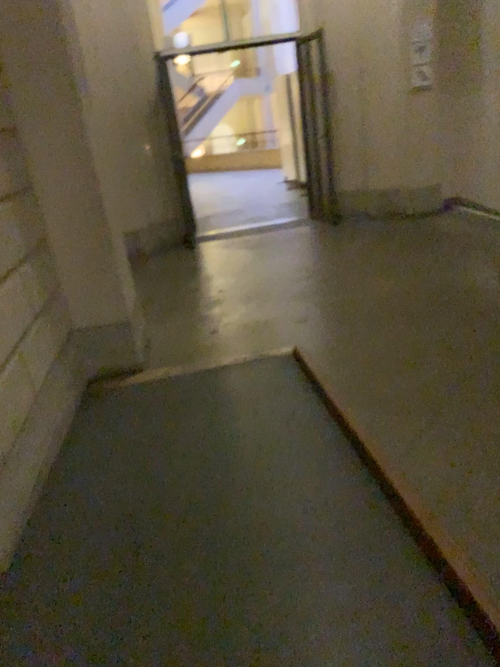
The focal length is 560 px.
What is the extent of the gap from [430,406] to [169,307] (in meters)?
2.47

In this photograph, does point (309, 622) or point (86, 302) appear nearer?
point (309, 622)

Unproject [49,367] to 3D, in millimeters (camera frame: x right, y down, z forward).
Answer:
(-955, 197, 2680)

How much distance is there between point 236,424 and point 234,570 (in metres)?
0.96

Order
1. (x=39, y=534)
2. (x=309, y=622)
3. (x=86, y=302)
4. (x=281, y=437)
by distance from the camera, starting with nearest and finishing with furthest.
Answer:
(x=309, y=622) → (x=39, y=534) → (x=281, y=437) → (x=86, y=302)

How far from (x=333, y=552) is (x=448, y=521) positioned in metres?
0.54

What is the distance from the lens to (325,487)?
1904 millimetres

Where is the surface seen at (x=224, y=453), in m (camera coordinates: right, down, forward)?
(-0.10, 0.51, 2.25)

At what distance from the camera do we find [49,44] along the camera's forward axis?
2818mm

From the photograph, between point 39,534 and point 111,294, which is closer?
point 39,534

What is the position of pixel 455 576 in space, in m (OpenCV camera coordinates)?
(0.50, 0.61, 1.36)

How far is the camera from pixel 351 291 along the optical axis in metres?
4.27

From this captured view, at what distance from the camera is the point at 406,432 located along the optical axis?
241cm

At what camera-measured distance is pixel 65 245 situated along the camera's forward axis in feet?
10.3

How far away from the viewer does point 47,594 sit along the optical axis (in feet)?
5.19

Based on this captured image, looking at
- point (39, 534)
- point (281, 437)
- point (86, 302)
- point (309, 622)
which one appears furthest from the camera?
point (86, 302)

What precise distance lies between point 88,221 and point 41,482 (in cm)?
151

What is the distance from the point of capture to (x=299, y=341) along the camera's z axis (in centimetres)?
351

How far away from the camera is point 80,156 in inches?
118

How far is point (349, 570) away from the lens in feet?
4.92

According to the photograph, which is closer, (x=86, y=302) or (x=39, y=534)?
(x=39, y=534)

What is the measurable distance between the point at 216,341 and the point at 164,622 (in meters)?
2.39

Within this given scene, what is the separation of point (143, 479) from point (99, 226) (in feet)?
5.22
